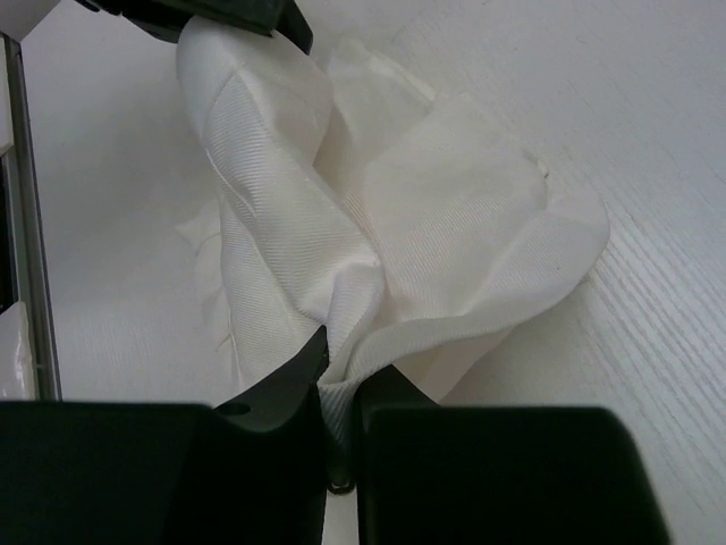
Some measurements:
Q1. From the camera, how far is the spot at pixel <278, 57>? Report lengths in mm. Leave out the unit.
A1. 175

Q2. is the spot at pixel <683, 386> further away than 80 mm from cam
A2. yes

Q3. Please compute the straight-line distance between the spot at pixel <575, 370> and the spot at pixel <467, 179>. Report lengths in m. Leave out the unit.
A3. 0.111

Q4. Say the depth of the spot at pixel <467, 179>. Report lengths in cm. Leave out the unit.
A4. 23.8

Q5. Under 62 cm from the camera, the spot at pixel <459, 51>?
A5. yes

